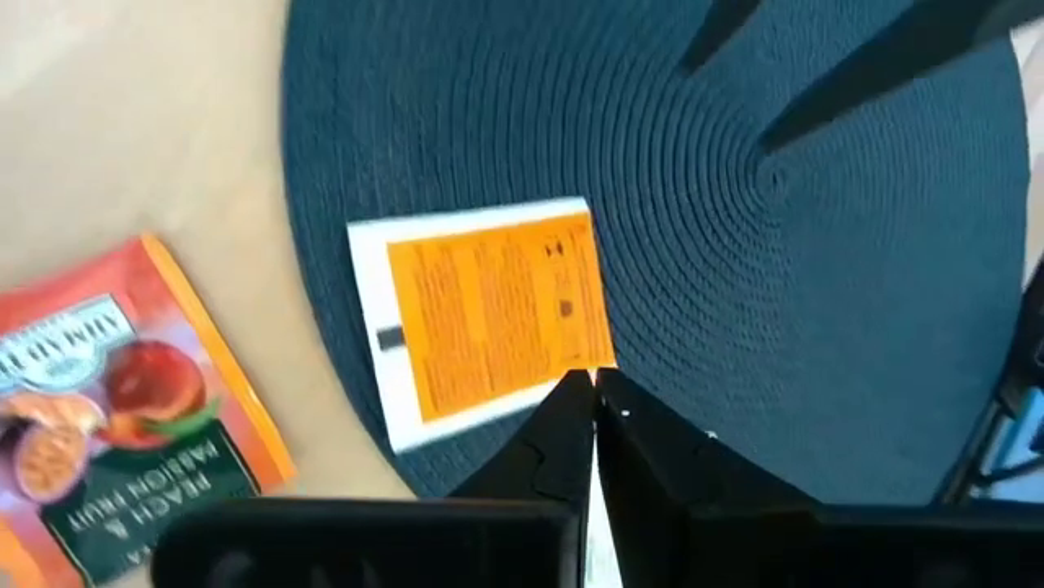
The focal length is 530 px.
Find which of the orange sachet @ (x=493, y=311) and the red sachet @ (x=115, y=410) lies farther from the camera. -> The orange sachet, by depth.
